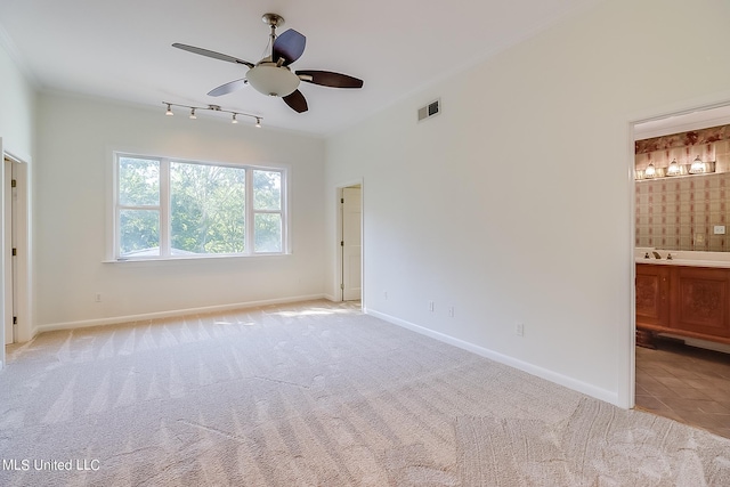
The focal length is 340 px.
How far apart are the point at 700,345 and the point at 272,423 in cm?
452

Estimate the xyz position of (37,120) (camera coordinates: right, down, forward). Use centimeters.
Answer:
(-405, -152, 416)

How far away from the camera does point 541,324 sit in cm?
294

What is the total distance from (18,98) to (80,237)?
5.59ft

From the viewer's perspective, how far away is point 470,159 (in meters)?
3.51

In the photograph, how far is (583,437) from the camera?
2070 mm

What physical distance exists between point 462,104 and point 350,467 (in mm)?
3416

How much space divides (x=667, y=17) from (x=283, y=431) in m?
3.64

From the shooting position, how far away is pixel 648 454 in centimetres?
191

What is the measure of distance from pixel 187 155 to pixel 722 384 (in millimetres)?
6582

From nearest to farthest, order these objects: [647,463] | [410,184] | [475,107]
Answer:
[647,463], [475,107], [410,184]

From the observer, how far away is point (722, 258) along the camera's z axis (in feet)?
12.0

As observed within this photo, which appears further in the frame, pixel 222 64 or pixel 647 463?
pixel 222 64

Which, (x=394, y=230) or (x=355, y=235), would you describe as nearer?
(x=394, y=230)

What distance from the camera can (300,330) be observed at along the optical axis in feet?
14.3

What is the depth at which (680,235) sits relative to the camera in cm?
406

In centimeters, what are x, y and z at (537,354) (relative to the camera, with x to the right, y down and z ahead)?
(153, 98, 298)

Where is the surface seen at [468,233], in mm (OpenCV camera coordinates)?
(1088, -108, 3555)

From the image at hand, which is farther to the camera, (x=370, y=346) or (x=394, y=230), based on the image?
(x=394, y=230)

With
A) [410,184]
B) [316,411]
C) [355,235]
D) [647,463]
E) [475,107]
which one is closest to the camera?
[647,463]

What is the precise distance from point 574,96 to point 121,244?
564 centimetres

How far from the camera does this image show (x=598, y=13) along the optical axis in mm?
2512

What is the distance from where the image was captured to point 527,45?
2.98m
